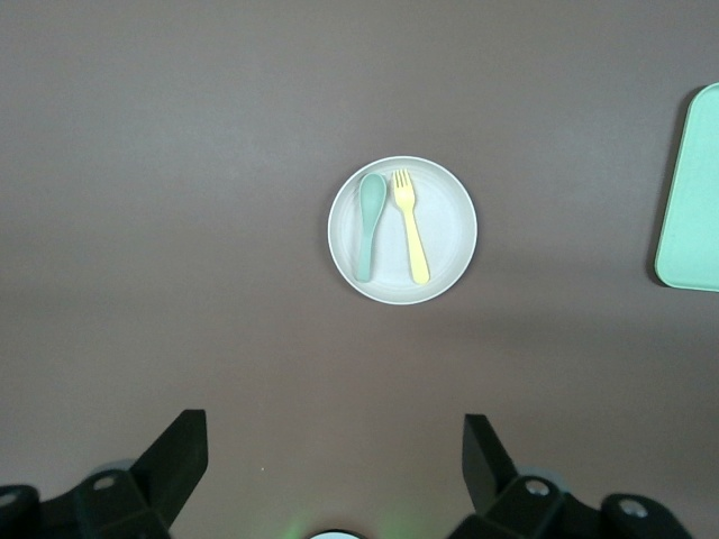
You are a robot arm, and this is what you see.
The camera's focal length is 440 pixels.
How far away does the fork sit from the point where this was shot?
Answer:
about 58.6 cm
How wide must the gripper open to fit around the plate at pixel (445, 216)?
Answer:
about 20.2 cm
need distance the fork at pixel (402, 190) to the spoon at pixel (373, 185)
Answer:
about 4.0 cm
